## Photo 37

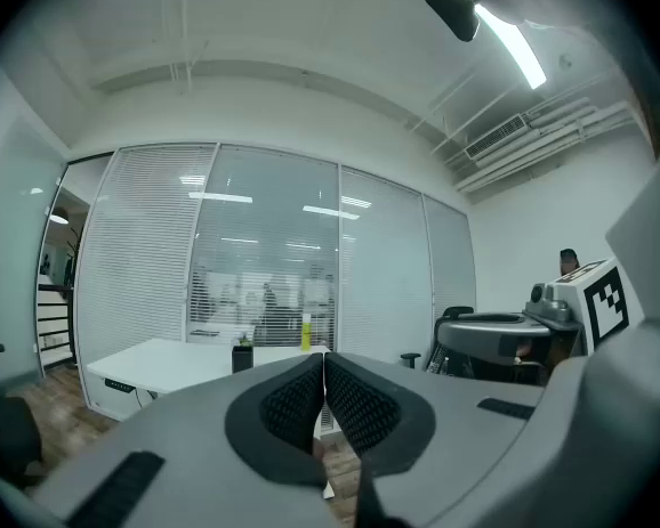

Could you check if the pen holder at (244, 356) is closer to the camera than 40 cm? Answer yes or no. No.
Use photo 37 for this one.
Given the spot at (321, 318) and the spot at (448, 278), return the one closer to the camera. The spot at (321, 318).
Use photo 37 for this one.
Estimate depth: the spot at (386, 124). Around 192.0 cm.
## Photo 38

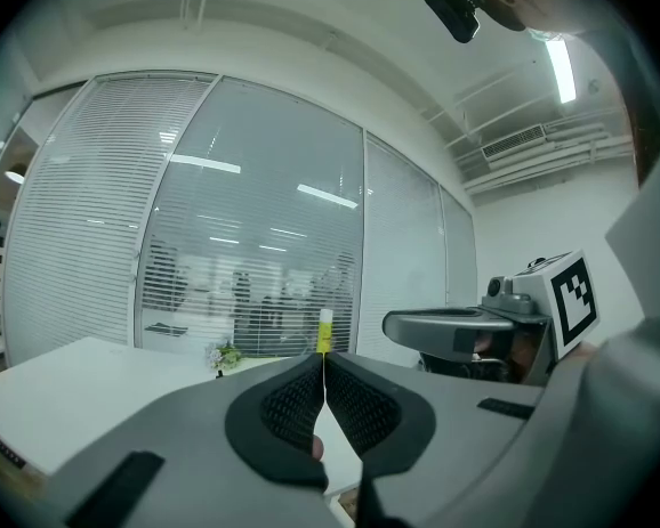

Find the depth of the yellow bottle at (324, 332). Around 69.0 cm.
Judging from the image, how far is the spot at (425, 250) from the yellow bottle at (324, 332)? Around 112.4 cm.
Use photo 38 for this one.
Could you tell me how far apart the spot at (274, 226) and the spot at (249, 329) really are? Around 47.3 cm.
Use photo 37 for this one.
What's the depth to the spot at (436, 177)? Around 209.9 cm.
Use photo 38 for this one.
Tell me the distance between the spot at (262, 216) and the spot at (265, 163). Around 28.8 cm.
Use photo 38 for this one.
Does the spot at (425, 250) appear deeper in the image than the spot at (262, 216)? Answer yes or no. Yes.
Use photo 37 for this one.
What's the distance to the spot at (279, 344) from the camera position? Around 107.7 cm.
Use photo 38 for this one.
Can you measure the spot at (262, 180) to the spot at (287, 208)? Around 18.2 cm.
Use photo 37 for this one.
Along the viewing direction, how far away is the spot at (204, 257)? Around 98.7 cm.
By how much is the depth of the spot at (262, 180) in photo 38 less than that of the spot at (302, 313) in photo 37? 42.3 cm.
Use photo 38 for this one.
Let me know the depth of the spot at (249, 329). Around 65.9 cm.
